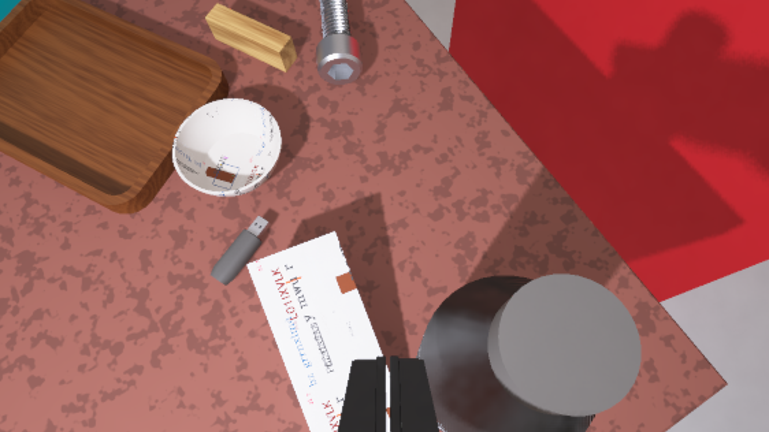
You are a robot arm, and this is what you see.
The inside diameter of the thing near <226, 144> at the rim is 6.4 centimetres.
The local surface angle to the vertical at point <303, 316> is 73°.
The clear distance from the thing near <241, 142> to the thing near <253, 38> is 4.6 centimetres.
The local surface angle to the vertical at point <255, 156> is 90°.
